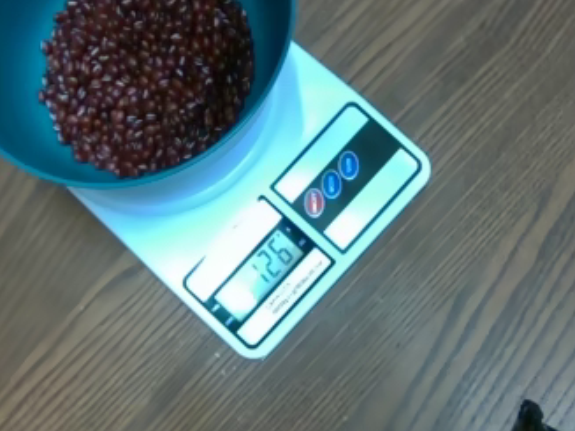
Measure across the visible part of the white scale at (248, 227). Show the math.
Real span ≈ 15.2 cm
Edges: (162, 278), (349, 87)
Span in pixels = √((349 - 162)² + (278 - 87)²) = 267 px
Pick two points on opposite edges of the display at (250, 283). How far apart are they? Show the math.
Real span ≈ 5.2 cm
Edges: (227, 309), (291, 240)
Span in pixels = √((291 - 227)² + (309 - 240)²) = 94 px
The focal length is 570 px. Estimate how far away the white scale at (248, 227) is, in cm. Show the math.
Depth = focal length · real span / span in pixels = 570 · 15.2 / 267 = 32.4 cm
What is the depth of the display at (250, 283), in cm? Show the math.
Depth = focal length · real span / span in pixels = 570 · 5.2 / 94 = 31.5 cm
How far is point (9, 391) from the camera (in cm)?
34.7
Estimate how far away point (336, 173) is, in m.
0.321
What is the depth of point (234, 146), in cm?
30.1
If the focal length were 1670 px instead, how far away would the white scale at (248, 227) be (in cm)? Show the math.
Depth = focal length · real span / span in pixels = 1670 · 15.2 / 267 = 95.1 cm
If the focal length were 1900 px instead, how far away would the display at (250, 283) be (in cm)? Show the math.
Depth = focal length · real span / span in pixels = 1900 · 5.2 / 94 = 105.1 cm
